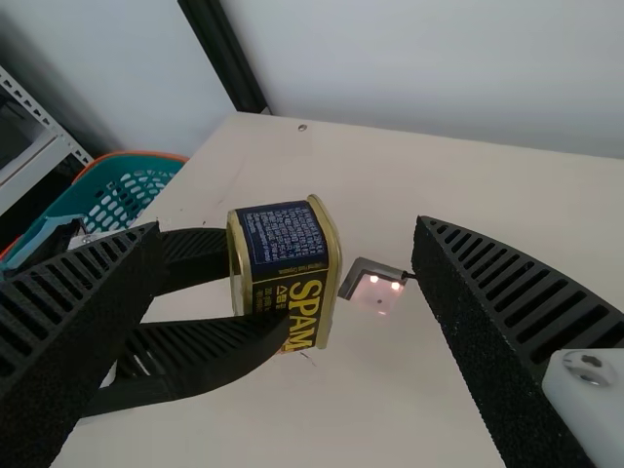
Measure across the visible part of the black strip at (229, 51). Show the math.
Actual size ≈ 5.5 cm
Opposite edges: (210, 61), (240, 46)
Size in pixels = sqrt((240 - 210)^2 + (61 - 46)^2) = 34 px
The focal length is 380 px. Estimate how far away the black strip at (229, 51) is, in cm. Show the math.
Distance = focal length * actual size / size in pixels = 380 * 5.5 / 34 = 61.5 cm
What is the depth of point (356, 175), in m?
0.510
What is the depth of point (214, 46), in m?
0.601
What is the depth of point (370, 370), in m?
0.350
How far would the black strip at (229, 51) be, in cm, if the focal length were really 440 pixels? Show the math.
Distance = focal length * actual size / size in pixels = 440 * 5.5 / 34 = 71.2 cm
